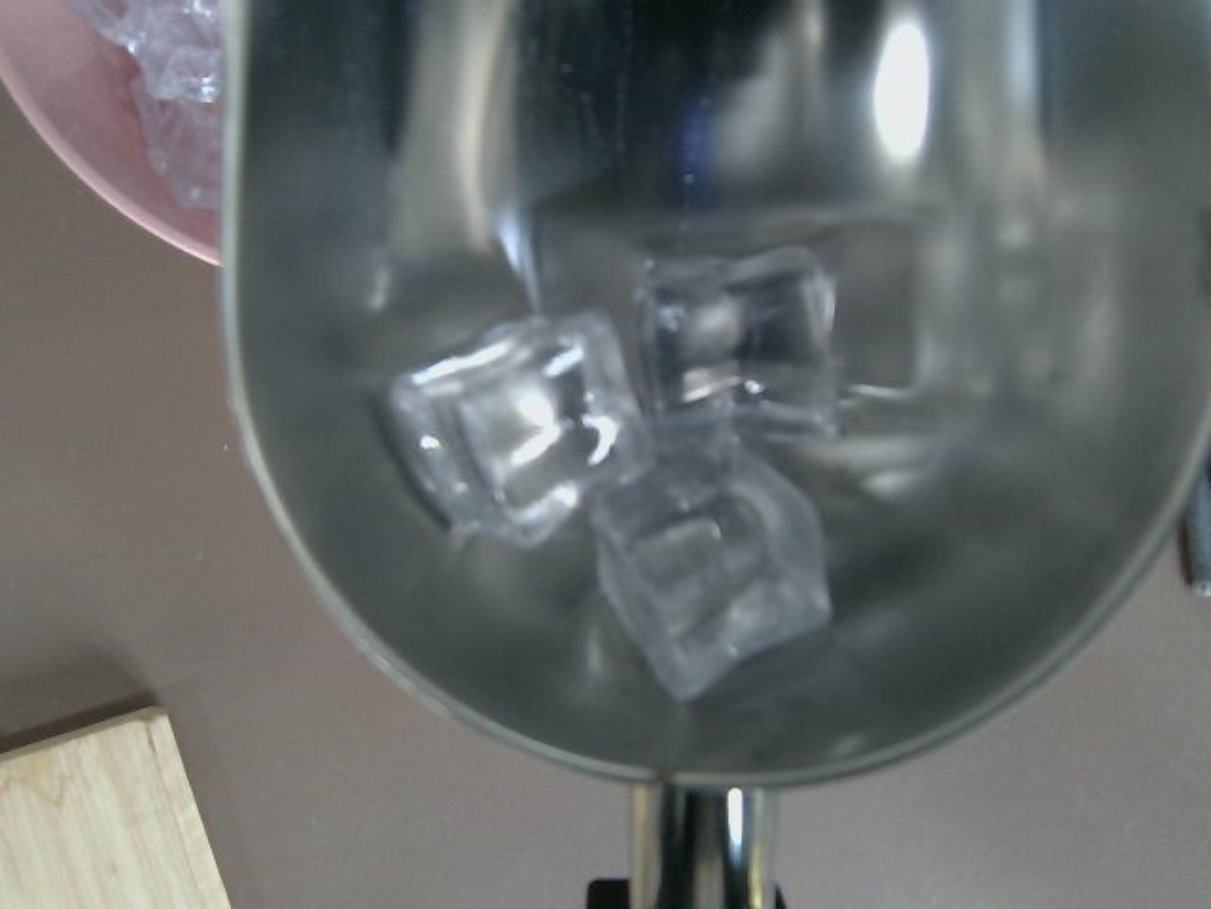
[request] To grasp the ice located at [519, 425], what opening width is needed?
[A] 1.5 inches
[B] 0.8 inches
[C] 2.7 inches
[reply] A
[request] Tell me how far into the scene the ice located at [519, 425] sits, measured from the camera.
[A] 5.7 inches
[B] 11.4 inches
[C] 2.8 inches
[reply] A
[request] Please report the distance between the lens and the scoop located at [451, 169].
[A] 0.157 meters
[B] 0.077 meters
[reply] A
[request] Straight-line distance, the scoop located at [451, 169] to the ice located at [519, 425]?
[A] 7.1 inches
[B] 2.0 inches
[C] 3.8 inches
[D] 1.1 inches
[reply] B
